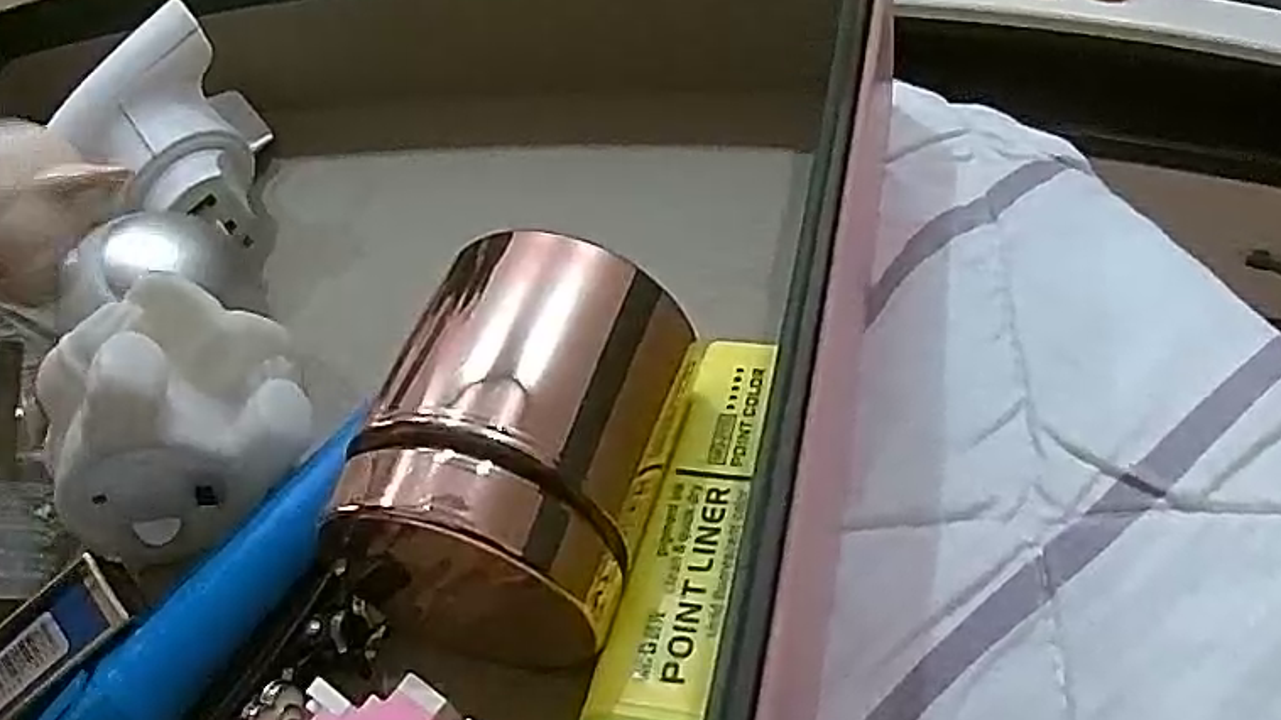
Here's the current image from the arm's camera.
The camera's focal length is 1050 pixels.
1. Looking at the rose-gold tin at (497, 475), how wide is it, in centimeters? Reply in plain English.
The true width of the rose-gold tin at (497, 475) is 4.1 centimeters.
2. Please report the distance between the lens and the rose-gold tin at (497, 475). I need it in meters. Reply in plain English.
Measured from the camera, the rose-gold tin at (497, 475) is 0.134 meters away.
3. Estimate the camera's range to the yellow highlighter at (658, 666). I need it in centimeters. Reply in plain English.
Measured from the camera, the yellow highlighter at (658, 666) is 14.4 centimeters away.
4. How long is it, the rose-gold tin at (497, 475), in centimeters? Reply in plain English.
Physically, the rose-gold tin at (497, 475) is about 6.5 centimeters in length.
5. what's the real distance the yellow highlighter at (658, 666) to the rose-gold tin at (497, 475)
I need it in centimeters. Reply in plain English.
The segment joining the yellow highlighter at (658, 666) and the rose-gold tin at (497, 475) has a length of 3.5 centimeters.
